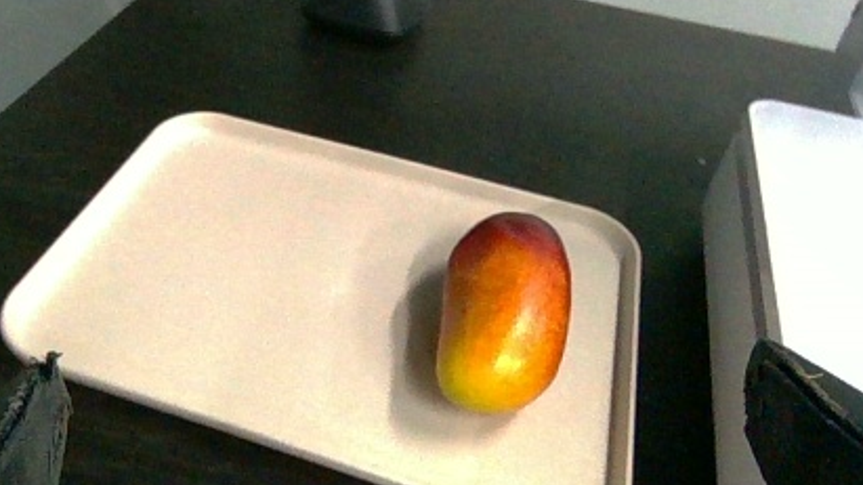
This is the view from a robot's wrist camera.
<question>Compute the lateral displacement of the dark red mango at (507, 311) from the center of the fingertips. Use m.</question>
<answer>right 0.07 metres</answer>
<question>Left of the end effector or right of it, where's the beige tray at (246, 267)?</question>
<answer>left</answer>
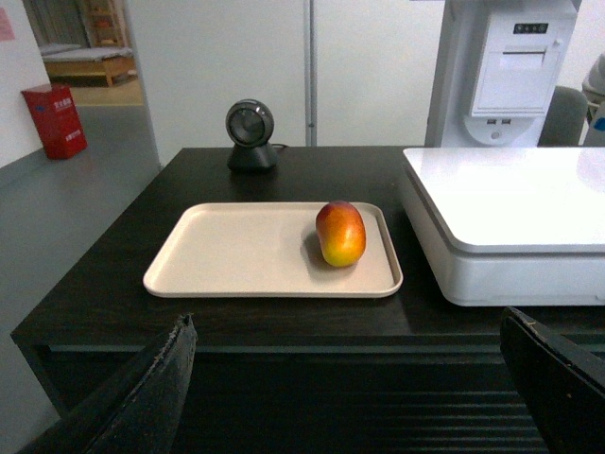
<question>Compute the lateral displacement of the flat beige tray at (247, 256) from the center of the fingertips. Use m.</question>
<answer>left 0.09 metres</answer>
